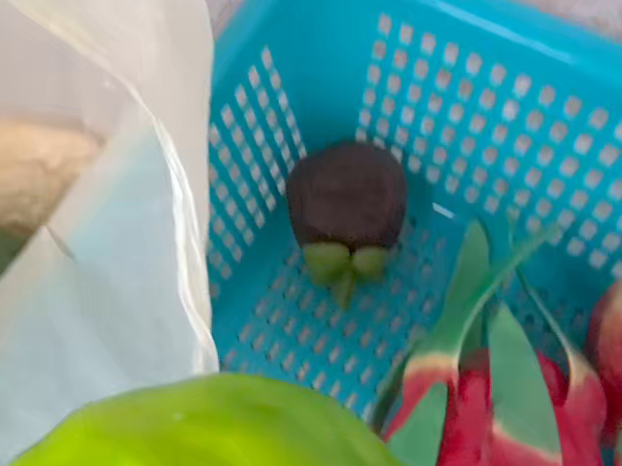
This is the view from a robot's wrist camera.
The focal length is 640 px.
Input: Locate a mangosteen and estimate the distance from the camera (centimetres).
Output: (343,200), 30 cm
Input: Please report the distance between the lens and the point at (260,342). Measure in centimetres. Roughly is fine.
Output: 33 cm
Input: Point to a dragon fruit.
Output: (508,438)
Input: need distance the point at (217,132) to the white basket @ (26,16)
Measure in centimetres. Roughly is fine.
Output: White basket not found
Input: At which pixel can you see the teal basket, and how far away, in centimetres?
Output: (537,111), 28 cm
